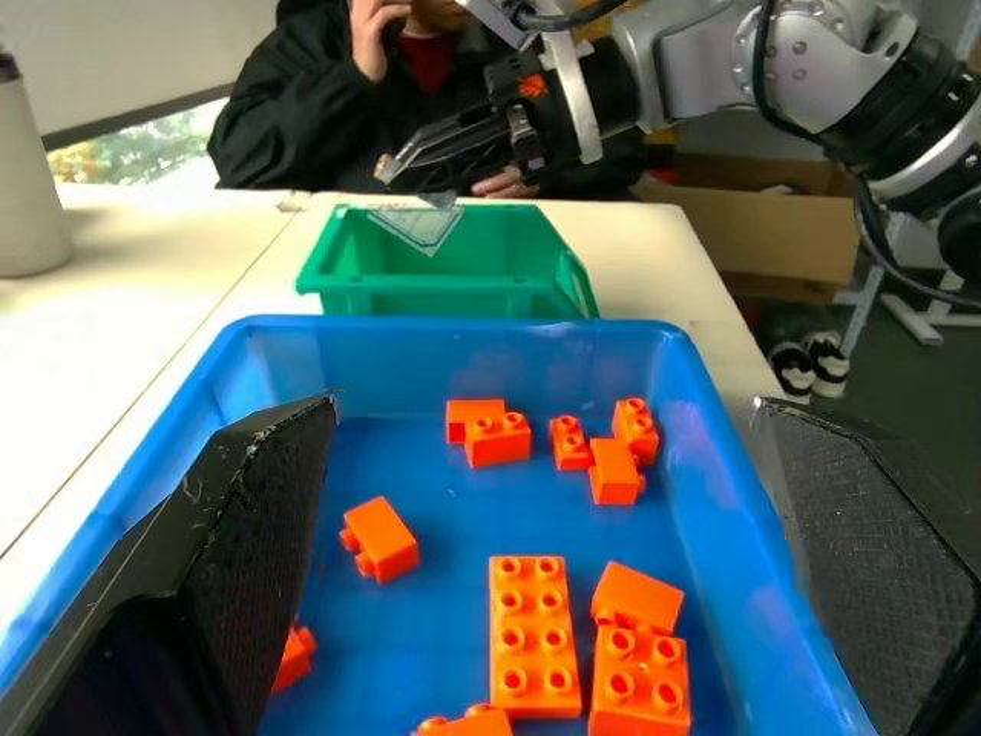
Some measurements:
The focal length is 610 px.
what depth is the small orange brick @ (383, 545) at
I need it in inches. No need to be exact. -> 10in
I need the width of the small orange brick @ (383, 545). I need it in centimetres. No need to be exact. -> 2cm
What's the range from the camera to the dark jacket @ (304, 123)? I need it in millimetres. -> 787mm
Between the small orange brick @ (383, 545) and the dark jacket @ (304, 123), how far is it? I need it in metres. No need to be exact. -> 0.70m
